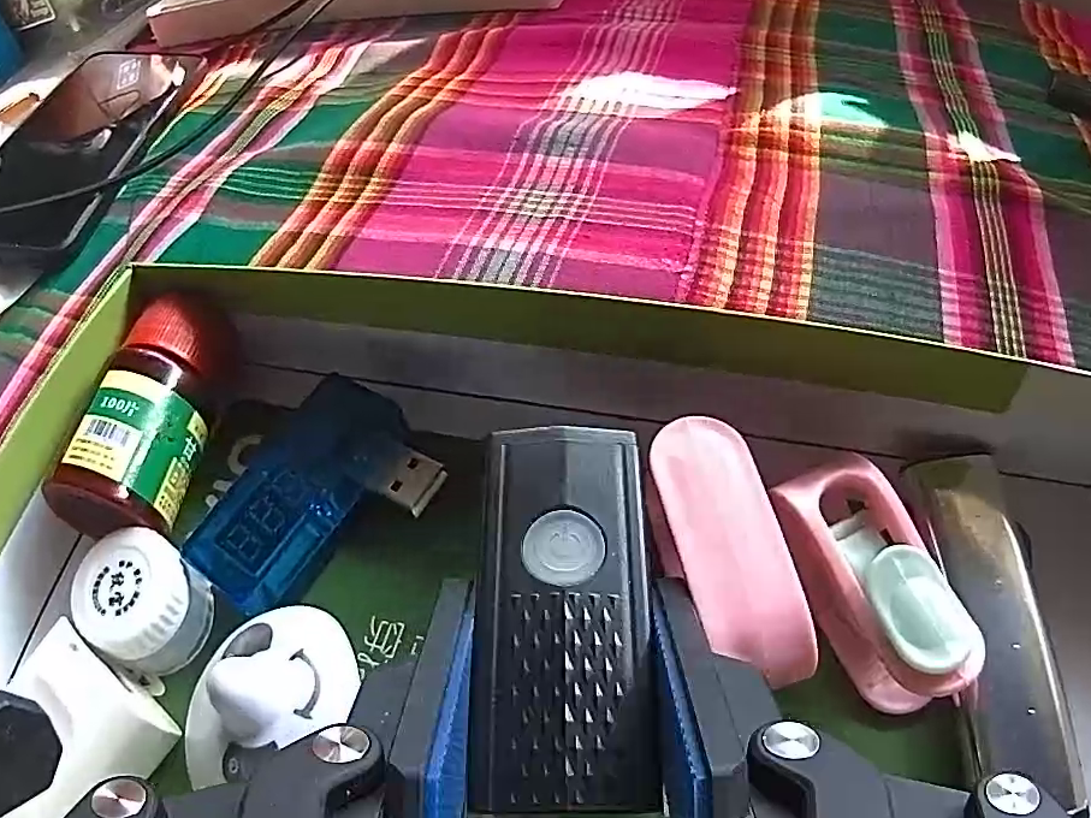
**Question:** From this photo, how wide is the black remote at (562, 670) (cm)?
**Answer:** 2.5 cm wide.

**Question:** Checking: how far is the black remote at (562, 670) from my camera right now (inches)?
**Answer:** Close to 4.0 in.

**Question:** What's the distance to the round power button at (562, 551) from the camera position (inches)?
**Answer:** Close to 4.4 in.

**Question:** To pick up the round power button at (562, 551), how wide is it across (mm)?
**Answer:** Close to 13 mm.

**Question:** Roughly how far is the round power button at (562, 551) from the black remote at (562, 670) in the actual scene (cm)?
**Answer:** That's roughly 1.9 cm.

